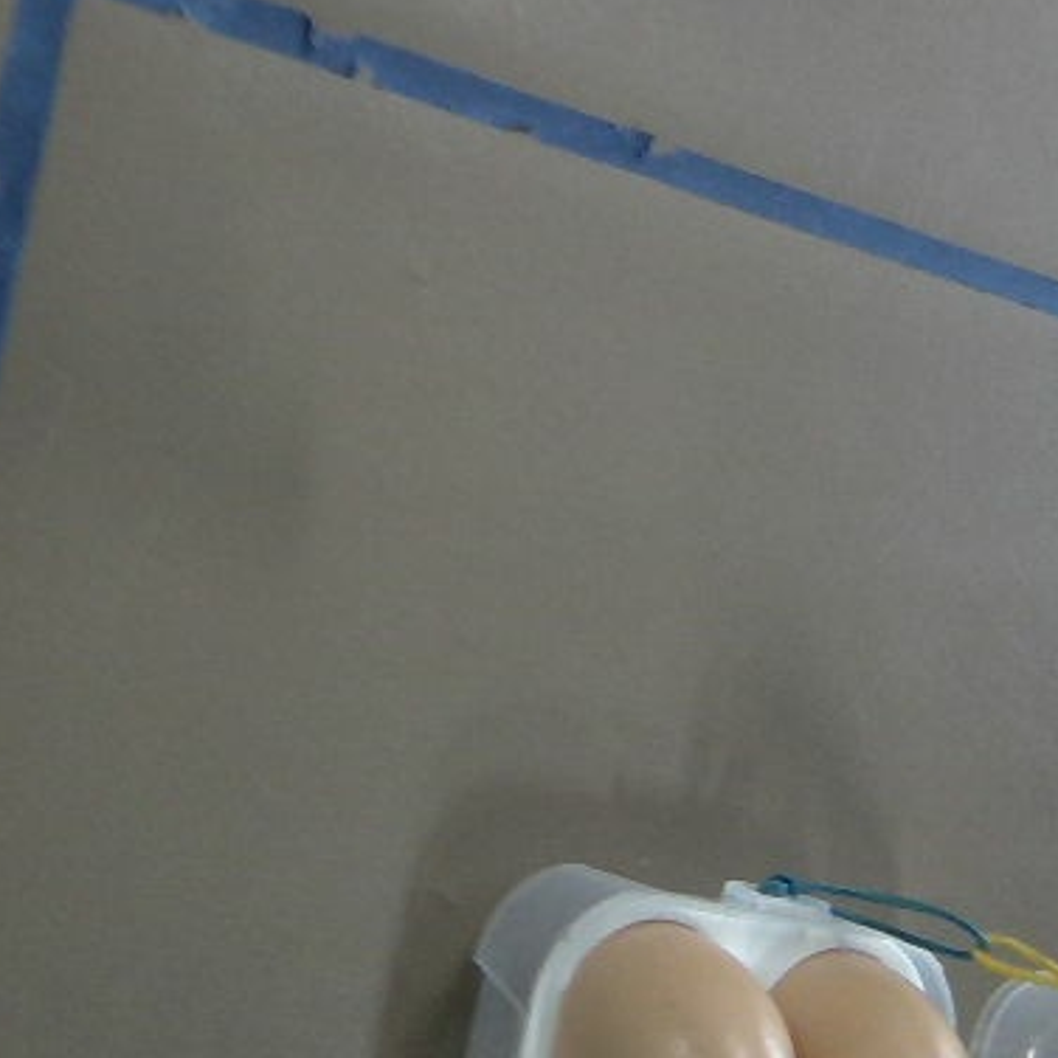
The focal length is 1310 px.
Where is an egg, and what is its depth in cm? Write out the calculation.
Pixel: (657, 989)
Edge pixels: (564, 990), (766, 990)
Size in the image = 766 - 564 = 202 px
Physical size ~ 3.8 cm
Depth = focal length * physical size / size in the image = 1310 * 3.8 / 202 = 24.6 cm
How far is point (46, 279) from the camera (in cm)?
24.0
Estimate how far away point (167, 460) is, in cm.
24.9
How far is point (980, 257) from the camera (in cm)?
35.5
